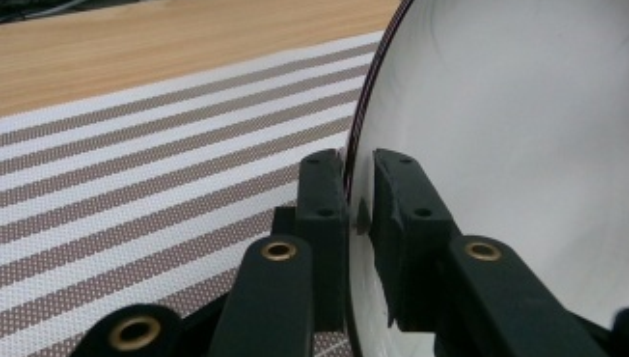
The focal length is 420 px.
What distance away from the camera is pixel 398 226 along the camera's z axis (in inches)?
3.10

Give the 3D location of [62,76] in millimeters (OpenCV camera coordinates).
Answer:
(-164, -66, 268)

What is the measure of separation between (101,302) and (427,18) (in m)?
0.162

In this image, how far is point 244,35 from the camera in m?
0.318

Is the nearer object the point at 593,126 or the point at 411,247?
the point at 411,247

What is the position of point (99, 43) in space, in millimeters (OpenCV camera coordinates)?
(-155, -98, 298)

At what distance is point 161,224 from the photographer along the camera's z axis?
0.649ft

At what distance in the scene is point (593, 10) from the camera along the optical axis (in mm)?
142

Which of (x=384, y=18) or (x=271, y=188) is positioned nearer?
(x=271, y=188)

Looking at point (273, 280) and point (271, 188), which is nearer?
point (273, 280)

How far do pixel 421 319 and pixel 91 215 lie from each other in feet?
0.570

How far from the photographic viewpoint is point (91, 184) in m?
0.211

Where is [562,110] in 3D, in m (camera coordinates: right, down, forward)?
(0.093, -0.025, 0.155)

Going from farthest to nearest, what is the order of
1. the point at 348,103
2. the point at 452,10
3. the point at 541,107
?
the point at 348,103
the point at 541,107
the point at 452,10

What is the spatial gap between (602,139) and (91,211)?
0.736ft

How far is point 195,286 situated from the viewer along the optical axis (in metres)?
0.179

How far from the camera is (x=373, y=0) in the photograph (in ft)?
1.220

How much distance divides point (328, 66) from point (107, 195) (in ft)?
0.552

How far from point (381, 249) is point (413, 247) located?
0.64 inches

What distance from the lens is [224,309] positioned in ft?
0.193

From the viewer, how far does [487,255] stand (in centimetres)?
7.2

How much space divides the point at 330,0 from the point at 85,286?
0.300 meters

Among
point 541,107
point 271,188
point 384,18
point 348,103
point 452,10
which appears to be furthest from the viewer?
point 384,18
